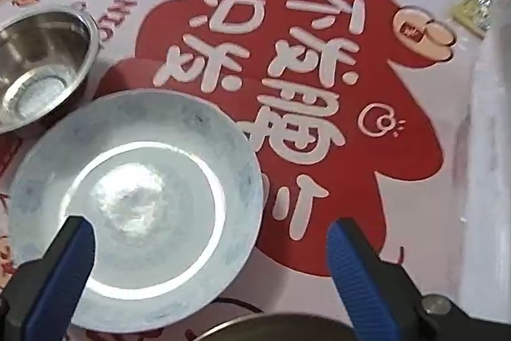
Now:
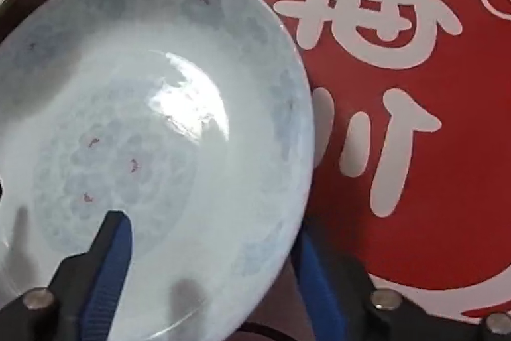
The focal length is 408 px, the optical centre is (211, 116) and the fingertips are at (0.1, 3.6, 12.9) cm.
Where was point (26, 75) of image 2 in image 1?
[71, 152]
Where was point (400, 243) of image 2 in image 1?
[305, 253]
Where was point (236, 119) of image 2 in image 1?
[216, 186]
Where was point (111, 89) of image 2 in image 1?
[135, 165]
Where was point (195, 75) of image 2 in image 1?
[191, 161]
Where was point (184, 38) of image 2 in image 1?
[184, 138]
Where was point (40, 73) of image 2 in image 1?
[82, 151]
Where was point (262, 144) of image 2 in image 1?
[232, 202]
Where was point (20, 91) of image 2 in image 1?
[66, 161]
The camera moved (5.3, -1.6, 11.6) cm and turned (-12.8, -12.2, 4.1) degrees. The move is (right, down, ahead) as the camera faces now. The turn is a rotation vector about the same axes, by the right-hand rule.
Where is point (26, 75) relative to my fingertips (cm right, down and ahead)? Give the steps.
In image 1: (71, 152)
Lens distortion: large, but it mostly cancels out here
Without the rotation = (71, 152) rotated by (12.8, 12.2, -4.1) degrees = (162, 67)
Shift in x = 162 - 26 = 136 px
Pixels from centre = 162 - 211 = -49 px
Depth = (focal length × move right - pixels from centre × move ahead) / shift = (408 × 5.3 - (-49) × 11.6) / 136 = (2162.4 - (-568.4)) / 136 = 2730.8 / 136 = 20.1 cm
Right of the camera ≈ -9.9 cm
Down from the camera ≈ -2.2 cm
From the fingertips = (right, down, depth) - fingertips = (-9.9, -2.2, 20.1) - (0.1, 3.6, 12.9) = (-10.0, -5.8, 7.2) cm
Between the fingers? no
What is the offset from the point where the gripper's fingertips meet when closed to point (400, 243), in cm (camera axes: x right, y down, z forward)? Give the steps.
In image 1: (305, 253)
Lens distortion: large, but it mostly cancels out here
Without the rotation = (305, 253) rotated by (12.8, 12.2, -4.1) degrees = (403, 153)
Shift in y = 153 - 243 = -90 px
Pixels from centre = 153 - 116 = 37 px
Depth = (focal length × move down - pixels from centre × move ahead) / shift = (408 × (-1.6) - 37 × 11.6) / (-90) = (-652.8 - 429.2) / (-90) = -1082 / (-90) = 12.0 cm
Right of the camera ≈ 6.3 cm
Down from the camera ≈ 4.2 cm
From the fingertips = (right, down, depth) - fingertips = (6.3, 4.2, 12.0) - (0.1, 3.6, 12.9) = (6.2, 0.6, -0.9) cm
Between the fingers? no
